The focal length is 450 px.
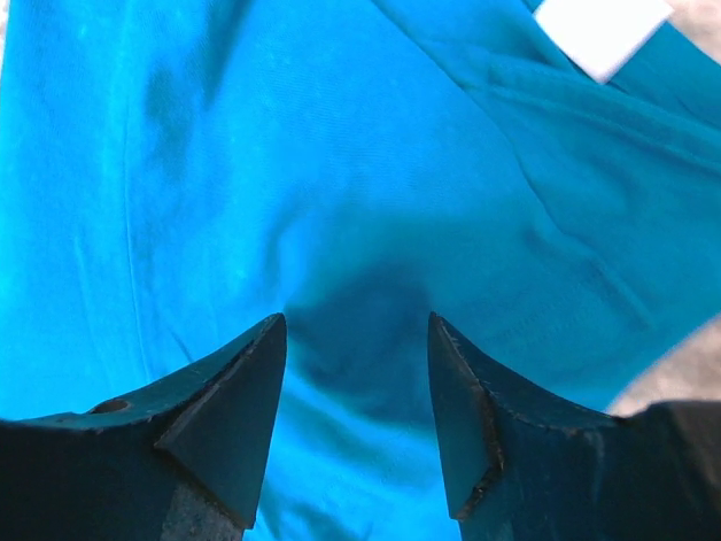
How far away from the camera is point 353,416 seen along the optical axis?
0.550 feet

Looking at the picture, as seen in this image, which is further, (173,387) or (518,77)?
(518,77)

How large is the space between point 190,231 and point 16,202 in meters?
0.053

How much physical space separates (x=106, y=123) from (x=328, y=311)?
88 millimetres

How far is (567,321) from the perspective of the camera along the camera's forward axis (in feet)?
0.502

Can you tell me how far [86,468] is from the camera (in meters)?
0.051

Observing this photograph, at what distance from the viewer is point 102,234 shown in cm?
14.6

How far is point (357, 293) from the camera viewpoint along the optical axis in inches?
5.76

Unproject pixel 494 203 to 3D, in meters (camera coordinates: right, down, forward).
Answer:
(0.042, -0.021, 0.140)

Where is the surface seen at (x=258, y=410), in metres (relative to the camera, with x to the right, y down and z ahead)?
(-0.026, 0.036, 0.116)

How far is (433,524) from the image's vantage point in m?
0.181

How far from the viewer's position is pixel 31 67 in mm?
128

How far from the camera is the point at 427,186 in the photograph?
0.135 meters

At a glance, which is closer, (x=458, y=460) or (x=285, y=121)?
(x=458, y=460)

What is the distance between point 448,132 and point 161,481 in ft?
0.363

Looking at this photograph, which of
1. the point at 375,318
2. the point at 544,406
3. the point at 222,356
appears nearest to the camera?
the point at 544,406

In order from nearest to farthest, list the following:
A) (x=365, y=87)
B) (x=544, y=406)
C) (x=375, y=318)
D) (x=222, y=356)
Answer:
(x=544, y=406) < (x=222, y=356) < (x=365, y=87) < (x=375, y=318)

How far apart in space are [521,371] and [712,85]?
0.104 metres

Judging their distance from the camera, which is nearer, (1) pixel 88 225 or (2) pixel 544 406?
(2) pixel 544 406

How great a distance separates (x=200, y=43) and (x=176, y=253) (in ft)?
0.210

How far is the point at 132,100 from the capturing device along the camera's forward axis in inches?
5.14

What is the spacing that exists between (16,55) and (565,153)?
6.41 inches

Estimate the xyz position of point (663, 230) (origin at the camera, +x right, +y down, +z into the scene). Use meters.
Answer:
(0.098, -0.013, 0.143)
